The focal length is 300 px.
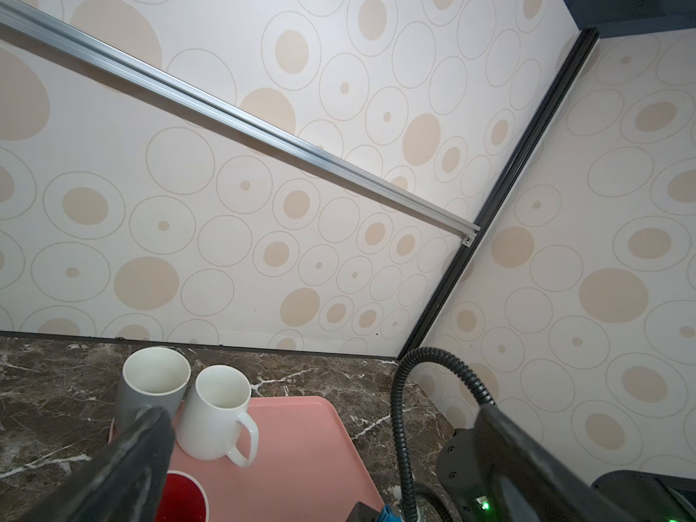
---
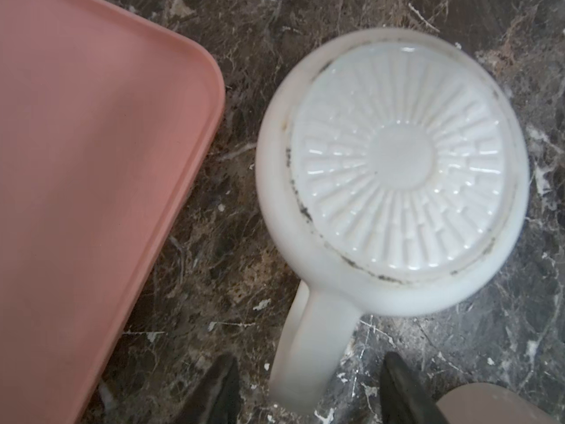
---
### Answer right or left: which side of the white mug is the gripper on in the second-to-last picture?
Right.

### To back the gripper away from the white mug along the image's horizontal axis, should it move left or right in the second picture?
Left.

